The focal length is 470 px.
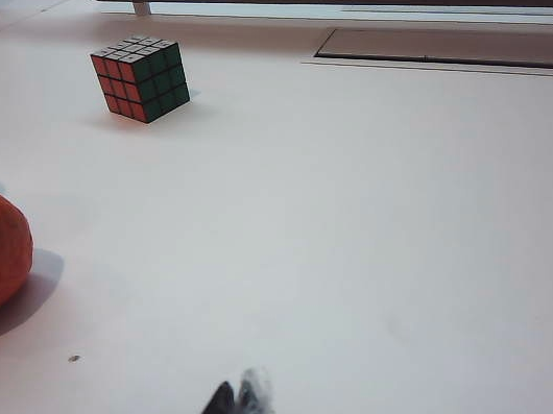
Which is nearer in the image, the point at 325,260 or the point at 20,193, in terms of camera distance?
the point at 325,260

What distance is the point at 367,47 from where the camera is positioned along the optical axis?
551 mm

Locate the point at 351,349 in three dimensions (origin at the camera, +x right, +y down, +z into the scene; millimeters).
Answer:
(37, 71, 235)

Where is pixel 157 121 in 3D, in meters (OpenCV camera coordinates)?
(-0.113, -0.081, 0.451)

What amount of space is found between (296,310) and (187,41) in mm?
477

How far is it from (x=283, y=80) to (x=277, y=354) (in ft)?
1.091

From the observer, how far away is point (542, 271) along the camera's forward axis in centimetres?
26.2

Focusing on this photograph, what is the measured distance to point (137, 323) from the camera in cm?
26.0

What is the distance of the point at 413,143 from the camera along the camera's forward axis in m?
0.379

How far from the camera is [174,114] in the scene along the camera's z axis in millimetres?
460

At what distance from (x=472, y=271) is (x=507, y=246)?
0.103 ft

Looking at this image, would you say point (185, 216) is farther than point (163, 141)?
No

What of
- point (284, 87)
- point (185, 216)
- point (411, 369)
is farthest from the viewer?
point (284, 87)

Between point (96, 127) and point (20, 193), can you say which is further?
point (96, 127)

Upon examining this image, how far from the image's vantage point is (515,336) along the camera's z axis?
0.232 m

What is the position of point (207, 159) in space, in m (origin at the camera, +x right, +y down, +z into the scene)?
(-0.057, -0.039, 0.389)

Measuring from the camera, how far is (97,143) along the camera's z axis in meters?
0.425

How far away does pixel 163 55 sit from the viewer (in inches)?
17.18

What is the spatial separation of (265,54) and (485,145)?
295 mm

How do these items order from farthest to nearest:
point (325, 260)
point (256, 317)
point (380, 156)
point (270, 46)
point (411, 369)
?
point (270, 46)
point (380, 156)
point (325, 260)
point (256, 317)
point (411, 369)

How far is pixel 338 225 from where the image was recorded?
308mm

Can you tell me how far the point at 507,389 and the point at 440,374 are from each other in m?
0.028

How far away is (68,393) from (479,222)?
25.0 centimetres
